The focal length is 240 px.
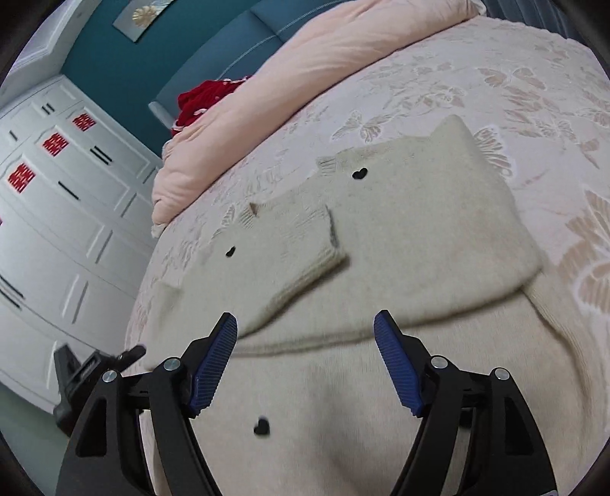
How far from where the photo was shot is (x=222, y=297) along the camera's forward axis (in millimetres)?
312

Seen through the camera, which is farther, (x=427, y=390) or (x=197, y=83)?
(x=197, y=83)

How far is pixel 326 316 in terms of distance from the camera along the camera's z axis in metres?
0.200

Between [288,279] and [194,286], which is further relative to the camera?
[194,286]

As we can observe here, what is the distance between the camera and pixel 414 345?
0.083 m

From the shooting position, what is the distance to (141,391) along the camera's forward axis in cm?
6.1

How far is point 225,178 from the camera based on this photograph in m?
0.691

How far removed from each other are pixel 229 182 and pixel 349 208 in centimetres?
48.5

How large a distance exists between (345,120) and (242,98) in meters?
0.433

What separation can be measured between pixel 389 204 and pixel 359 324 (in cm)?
12.2

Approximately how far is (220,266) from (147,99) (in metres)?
1.876

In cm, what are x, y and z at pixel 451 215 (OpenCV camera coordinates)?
(11.8, -3.3, 16.5)

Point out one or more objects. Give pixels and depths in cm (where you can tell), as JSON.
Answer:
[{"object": "bed", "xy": [515, 76]}, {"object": "sleeve", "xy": [305, 244]}, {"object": "pink quilt", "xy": [305, 69], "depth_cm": 55.6}]

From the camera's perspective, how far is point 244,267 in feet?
1.043

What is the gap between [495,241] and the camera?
0.128m

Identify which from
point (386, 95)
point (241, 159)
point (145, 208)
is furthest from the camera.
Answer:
point (145, 208)

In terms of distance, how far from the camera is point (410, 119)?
0.285 meters

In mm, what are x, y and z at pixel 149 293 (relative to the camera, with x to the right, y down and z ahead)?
(-463, 110, 583)
